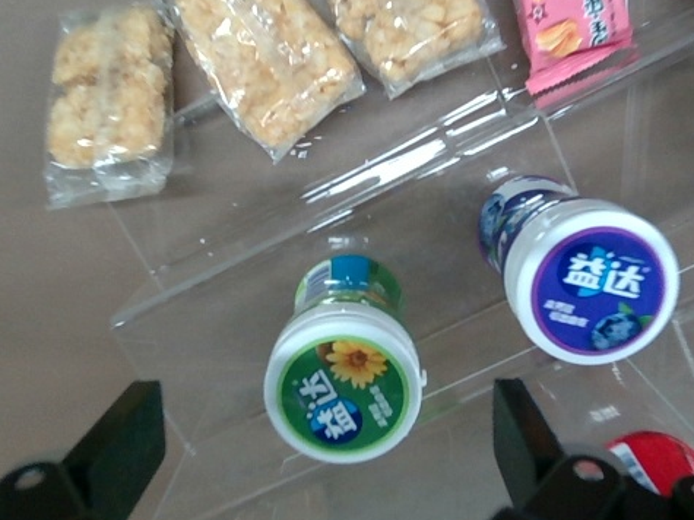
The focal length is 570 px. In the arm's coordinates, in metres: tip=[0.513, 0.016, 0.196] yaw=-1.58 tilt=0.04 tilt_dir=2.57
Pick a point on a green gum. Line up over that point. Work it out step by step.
Green gum: pixel (344, 377)
Where the gripper would land: (342, 336)
Offset right in the image ≈ 0.000 m
Offset up in the image ≈ -0.015 m
Image right, in the arm's axes = (cos(yaw), sin(yaw)) = (cos(-1.58), sin(-1.58)) = (-0.009, -1.000)
Image up, in the arm's axes = (-sin(yaw), cos(yaw)) = (1.000, -0.009)
Move = offset right × image right + offset up × image up = 0.000 × (-0.009, -1.000) + (-0.015) × (1.000, -0.009) = (-0.015, 0.000) m
Goal = tip + move = (0.513, 0.016) + (-0.015, 0.000) = (0.498, 0.016) m
Distance to move = √((-0.015)² + 0.000²) = 0.015 m
Lined up before moving (within 0.02 m)? 0.015 < 0.02, so yes
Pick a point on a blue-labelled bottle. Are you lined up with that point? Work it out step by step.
Blue-labelled bottle: pixel (593, 284)
Where the gripper would land: (342, 336)
Offset right in the image ≈ 0.083 m
Offset up in the image ≈ 0.017 m
Image right, in the arm's axes = (cos(yaw), sin(yaw)) = (cos(-1.58), sin(-1.58)) = (-0.009, -1.000)
Image up, in the arm's axes = (-sin(yaw), cos(yaw)) = (1.000, -0.009)
Move = offset right × image right + offset up × image up = 0.083 × (-0.009, -1.000) + 0.017 × (1.000, -0.009) = (0.016, -0.083) m
Goal = tip + move = (0.513, 0.016) + (0.016, -0.083) = (0.529, -0.067) m
Distance to move = √(0.016² + (-0.083)²) = 0.085 m
Lined up (within 0.02 m)? 0.085 ≥ 0.02, so no
